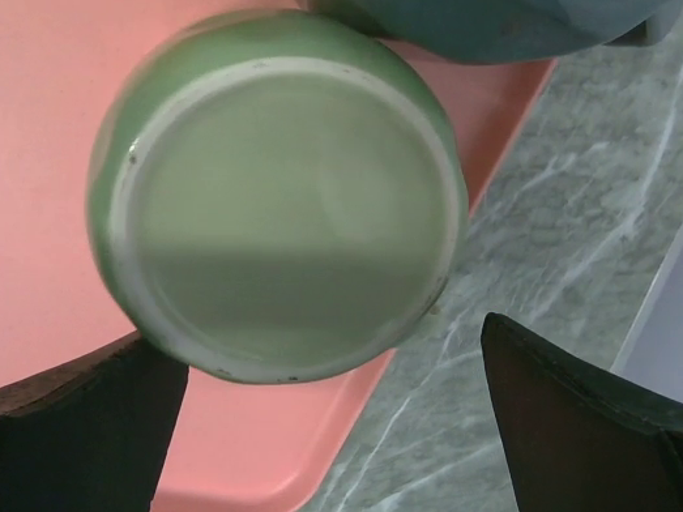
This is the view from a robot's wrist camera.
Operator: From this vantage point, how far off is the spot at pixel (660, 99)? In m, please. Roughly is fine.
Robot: 0.21 m.
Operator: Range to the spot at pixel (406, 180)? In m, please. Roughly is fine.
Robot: 0.11 m.
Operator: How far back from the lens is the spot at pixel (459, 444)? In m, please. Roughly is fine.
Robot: 0.28 m.
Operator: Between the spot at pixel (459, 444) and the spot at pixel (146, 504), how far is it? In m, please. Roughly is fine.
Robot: 0.20 m.
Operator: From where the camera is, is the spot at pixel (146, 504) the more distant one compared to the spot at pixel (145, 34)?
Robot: No.
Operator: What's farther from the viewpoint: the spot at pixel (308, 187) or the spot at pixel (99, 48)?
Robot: The spot at pixel (99, 48).
